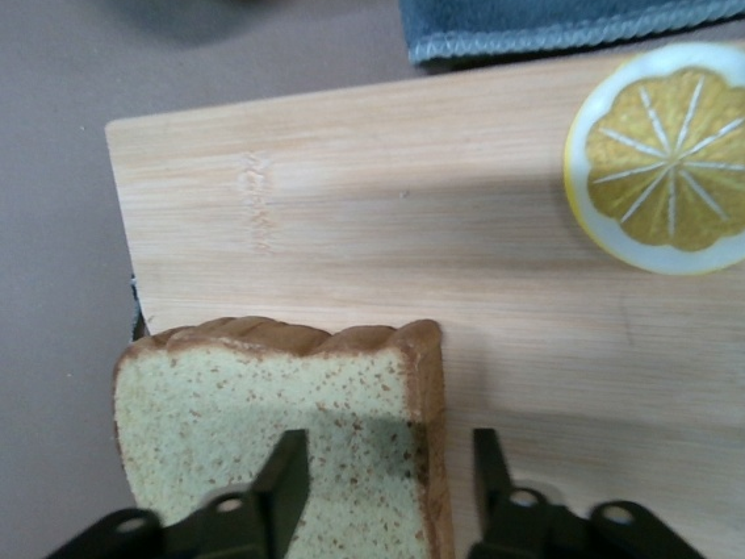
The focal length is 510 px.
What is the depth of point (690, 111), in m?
0.127
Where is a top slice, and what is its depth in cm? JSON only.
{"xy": [263, 436], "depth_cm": 18.5}
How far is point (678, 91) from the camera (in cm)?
12.6
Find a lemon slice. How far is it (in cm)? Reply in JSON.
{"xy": [690, 154], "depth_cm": 12.9}
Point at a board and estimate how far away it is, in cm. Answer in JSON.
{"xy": [526, 279], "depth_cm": 15.4}
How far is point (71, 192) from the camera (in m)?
0.227
